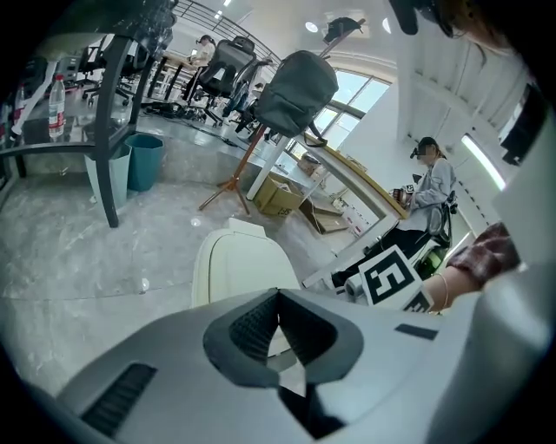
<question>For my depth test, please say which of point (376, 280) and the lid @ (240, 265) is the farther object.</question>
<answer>The lid @ (240, 265).</answer>
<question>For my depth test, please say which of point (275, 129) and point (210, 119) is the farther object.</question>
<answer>Point (210, 119).</answer>
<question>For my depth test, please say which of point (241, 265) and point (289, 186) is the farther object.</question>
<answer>Point (289, 186).</answer>
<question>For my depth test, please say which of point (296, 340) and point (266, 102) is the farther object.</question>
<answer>Point (266, 102).</answer>
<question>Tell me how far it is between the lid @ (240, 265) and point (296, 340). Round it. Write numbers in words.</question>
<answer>Nineteen centimetres.</answer>
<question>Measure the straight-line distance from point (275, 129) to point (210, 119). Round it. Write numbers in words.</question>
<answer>One hundred sixty-four centimetres.</answer>
